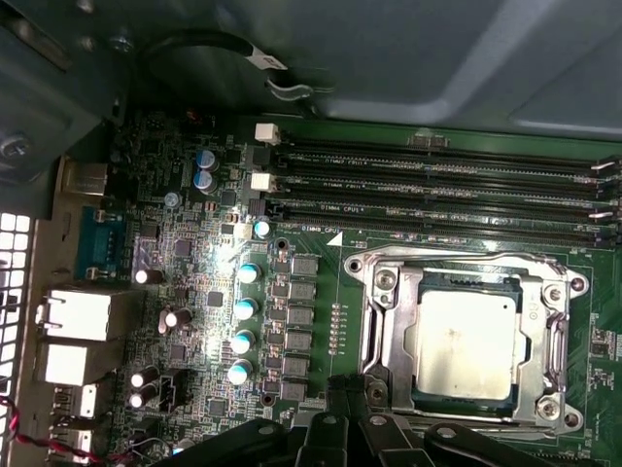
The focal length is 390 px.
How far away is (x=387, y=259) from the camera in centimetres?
16.3

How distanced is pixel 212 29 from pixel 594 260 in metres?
0.174

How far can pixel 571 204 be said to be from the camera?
0.162 metres

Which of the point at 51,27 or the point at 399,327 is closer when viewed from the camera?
the point at 51,27

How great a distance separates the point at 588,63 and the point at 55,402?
0.221m

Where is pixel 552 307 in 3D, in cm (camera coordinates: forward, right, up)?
(15.7, 10.0, -2.7)

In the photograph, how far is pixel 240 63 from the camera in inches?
5.25

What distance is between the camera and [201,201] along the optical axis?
6.71 inches

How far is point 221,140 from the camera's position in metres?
0.172

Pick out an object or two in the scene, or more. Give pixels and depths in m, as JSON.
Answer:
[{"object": "closed cpu cover", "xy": [389, 336], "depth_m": 0.158}]

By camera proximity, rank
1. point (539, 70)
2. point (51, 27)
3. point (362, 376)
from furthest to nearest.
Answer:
point (362, 376), point (539, 70), point (51, 27)

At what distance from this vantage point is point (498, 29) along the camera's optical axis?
105 millimetres

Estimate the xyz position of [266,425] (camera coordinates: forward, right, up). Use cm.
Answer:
(10.2, -1.1, -4.9)

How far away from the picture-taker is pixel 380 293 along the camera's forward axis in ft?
0.527

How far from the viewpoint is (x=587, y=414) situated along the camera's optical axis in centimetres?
15.9

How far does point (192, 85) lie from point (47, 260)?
0.086 m

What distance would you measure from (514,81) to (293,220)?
96 mm
